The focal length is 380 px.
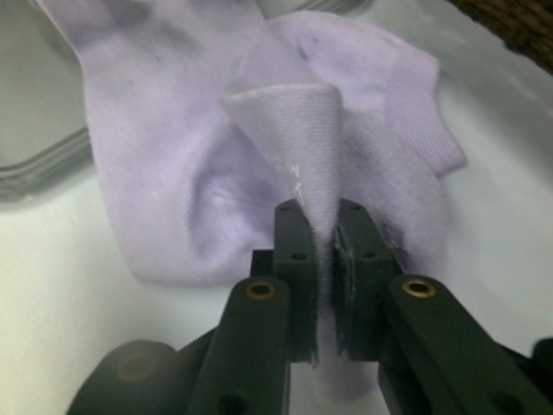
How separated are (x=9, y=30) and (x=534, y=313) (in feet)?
0.820

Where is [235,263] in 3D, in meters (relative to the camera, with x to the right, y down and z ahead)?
(-0.011, 0.015, 0.100)

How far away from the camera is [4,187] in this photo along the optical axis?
0.475ft

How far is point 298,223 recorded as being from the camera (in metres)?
0.087

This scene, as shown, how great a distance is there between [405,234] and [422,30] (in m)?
0.108

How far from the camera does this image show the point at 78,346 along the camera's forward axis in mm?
120

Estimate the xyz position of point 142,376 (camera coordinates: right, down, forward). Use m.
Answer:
(-0.019, 0.023, 0.052)

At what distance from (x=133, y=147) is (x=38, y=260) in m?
0.052

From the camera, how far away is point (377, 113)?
0.408ft

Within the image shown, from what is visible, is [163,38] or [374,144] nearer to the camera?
[374,144]

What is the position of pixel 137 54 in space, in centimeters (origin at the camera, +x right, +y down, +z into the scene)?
(-6.1, -6.8, 16.6)

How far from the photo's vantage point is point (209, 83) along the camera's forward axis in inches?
5.79

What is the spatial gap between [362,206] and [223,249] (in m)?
0.038

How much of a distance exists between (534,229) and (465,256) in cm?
2.5

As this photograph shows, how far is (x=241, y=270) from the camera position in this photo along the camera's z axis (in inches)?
3.96

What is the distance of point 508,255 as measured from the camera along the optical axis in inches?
4.60

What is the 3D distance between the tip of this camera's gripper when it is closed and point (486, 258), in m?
0.057

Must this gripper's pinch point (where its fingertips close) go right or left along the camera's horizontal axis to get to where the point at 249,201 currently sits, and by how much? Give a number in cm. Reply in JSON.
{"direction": "left", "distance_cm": 1.9}

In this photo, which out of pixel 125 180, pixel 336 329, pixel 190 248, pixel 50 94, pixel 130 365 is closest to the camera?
pixel 130 365

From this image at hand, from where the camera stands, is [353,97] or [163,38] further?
[163,38]

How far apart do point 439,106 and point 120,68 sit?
13.4cm

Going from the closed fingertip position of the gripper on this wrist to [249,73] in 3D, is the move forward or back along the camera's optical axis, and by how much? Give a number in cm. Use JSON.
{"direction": "forward", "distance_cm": 3.0}

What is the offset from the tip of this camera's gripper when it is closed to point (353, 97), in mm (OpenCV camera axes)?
(16, -45, 18)

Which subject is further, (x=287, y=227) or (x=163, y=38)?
(x=163, y=38)

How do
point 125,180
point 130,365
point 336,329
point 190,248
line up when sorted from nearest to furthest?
1. point 130,365
2. point 336,329
3. point 190,248
4. point 125,180

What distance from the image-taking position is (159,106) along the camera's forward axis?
14.7cm

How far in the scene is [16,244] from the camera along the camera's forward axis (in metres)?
0.137
